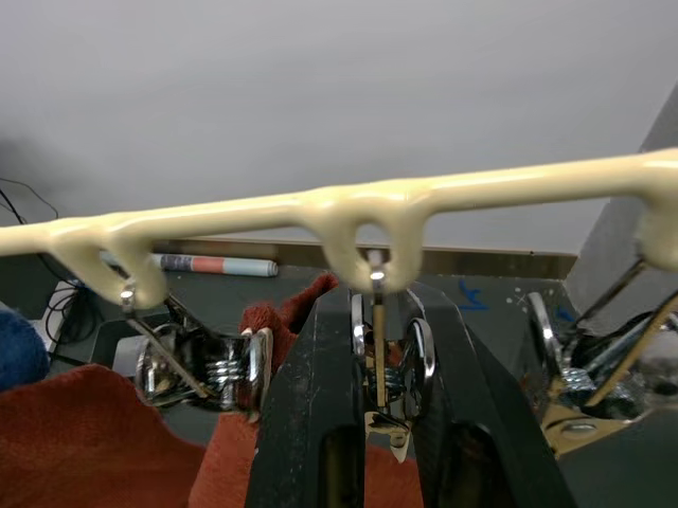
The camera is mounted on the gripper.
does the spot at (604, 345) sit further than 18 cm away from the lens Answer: no
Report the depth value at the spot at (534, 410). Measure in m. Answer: Close to 0.072 m.
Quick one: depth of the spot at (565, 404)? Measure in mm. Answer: 74 mm or so.
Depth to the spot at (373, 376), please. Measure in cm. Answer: About 8.7 cm.
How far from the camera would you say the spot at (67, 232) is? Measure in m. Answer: Its depth is about 0.066 m.
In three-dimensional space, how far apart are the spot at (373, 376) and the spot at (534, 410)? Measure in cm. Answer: About 3.1 cm, straight-line.
